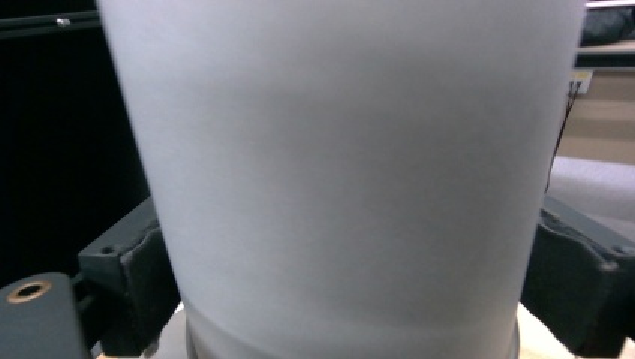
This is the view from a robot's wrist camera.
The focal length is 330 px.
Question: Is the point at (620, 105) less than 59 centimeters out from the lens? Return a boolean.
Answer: false

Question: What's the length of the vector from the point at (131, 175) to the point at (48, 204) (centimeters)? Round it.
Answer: around 22 centimeters

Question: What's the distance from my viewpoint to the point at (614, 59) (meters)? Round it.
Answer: around 0.82 meters

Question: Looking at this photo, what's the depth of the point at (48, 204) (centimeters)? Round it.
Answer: around 83 centimeters

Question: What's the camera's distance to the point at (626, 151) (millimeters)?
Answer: around 1212 millimeters

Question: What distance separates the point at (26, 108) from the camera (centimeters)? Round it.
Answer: around 76 centimeters

